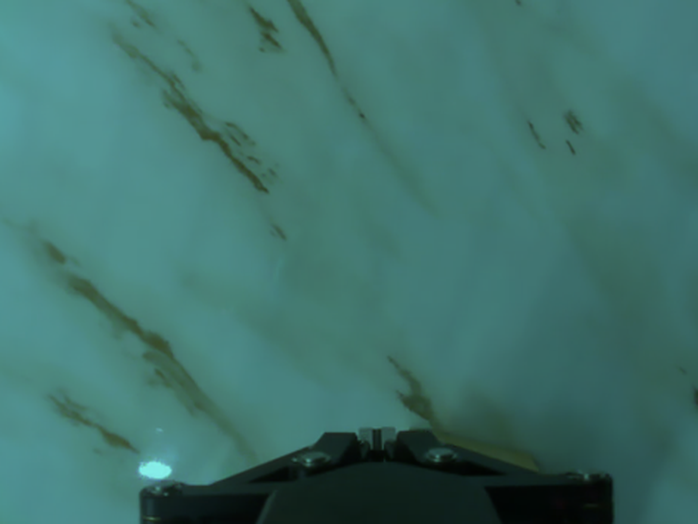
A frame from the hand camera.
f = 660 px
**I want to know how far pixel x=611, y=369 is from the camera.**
30.3 cm.

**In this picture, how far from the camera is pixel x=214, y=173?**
29.0 cm.

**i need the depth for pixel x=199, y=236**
29.5 cm.

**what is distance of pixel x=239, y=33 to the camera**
27.9 cm.

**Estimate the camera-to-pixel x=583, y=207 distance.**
28.9 cm.

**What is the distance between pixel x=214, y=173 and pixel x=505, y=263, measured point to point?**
13.3 cm.

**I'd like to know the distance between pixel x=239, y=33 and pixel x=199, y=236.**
8.7 cm.

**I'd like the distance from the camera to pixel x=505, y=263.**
29.5 cm.

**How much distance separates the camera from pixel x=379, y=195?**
29.0 cm.

